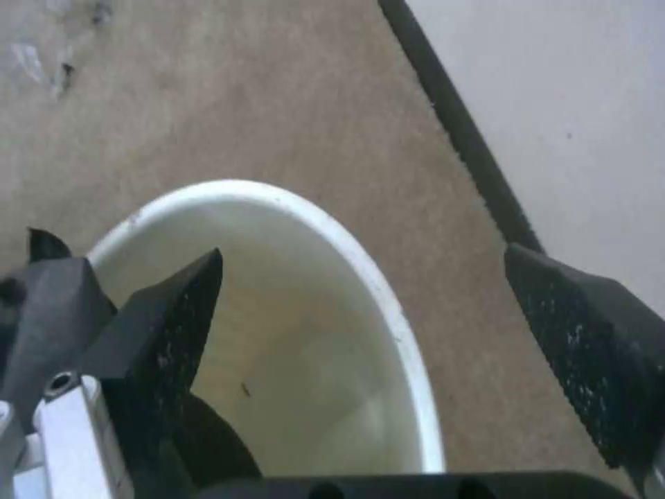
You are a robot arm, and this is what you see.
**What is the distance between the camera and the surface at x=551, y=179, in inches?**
~13.7 in.

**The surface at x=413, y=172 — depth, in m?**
~0.493 m.

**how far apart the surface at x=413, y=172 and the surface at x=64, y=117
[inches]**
~24.6 in.

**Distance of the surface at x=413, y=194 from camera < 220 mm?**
No.

